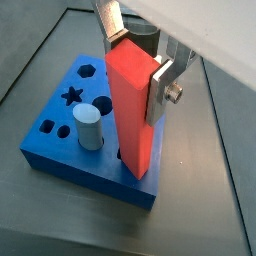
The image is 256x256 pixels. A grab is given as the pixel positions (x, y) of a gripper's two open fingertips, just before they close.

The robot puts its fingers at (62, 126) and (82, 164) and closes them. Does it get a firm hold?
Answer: No

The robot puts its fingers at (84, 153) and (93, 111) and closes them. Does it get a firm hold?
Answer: Yes

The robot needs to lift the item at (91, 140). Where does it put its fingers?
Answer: [[69, 126], [109, 134]]

